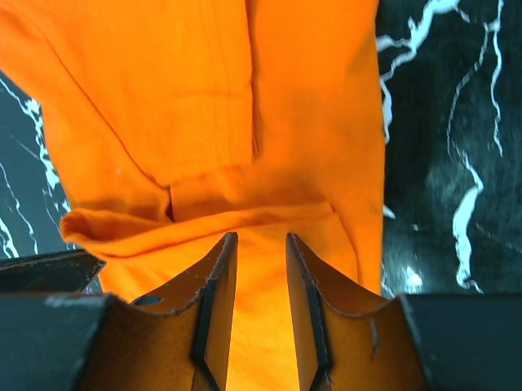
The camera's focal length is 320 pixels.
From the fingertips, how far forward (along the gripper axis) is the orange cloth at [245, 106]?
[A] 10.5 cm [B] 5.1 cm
B
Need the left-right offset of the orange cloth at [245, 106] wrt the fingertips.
Left 0.7 cm.
